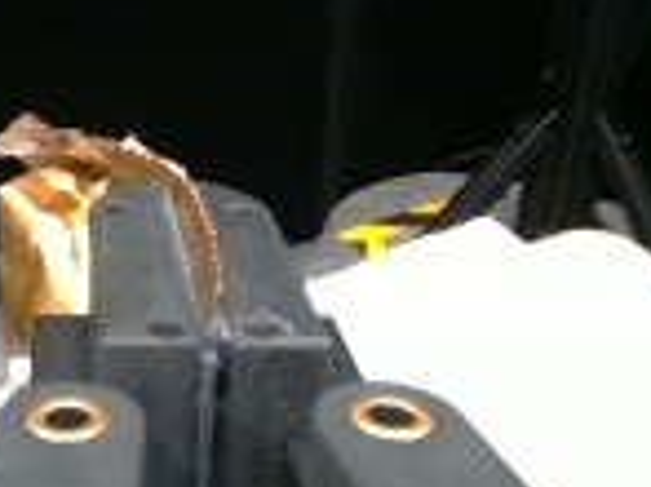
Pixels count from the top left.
<question>In terms of distance from the camera, does the surface at (538, 64) exceed the surface at (595, 413)?</question>
<answer>yes</answer>
<question>The surface at (507, 37) — depth? Use m.</question>
<answer>about 1.5 m</answer>
<question>Which one is deeper in the image, the surface at (591, 64) or the surface at (608, 281)?</question>
<answer>the surface at (591, 64)</answer>
<question>From where this photo was taken, how far away is the surface at (591, 50)? Use m.</question>
<answer>about 1.4 m</answer>
